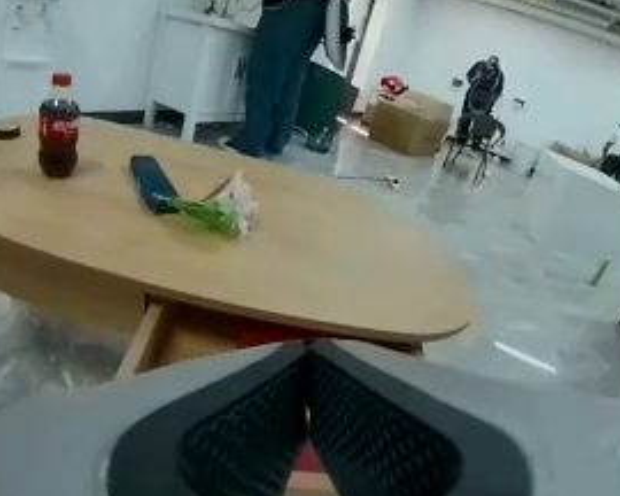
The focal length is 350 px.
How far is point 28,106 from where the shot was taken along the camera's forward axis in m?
1.215

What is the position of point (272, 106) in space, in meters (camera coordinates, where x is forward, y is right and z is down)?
(1.951, -0.233, -0.845)

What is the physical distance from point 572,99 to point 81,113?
582.5 centimetres

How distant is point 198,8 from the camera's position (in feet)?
6.350

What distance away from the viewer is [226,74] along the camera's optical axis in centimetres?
190.4

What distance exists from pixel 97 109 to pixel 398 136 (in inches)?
114.89

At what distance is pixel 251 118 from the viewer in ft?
6.439

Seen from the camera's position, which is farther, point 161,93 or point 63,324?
point 161,93

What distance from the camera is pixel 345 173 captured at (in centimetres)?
237.8

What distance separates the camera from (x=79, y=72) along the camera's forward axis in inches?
61.56

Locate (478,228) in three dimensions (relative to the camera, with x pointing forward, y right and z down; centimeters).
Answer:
(215.2, 110.8, -9.9)

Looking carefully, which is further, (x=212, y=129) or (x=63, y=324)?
(x=212, y=129)

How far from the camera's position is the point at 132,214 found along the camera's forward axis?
0.454m

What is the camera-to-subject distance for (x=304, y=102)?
2860mm

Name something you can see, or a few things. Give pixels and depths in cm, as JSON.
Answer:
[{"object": "white counter", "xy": [189, 60], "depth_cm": 174.2}, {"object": "person", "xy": [281, 37], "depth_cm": 168.3}]

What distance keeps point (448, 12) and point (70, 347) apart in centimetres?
582.9

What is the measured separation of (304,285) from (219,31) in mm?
1828

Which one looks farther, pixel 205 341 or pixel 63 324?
pixel 63 324
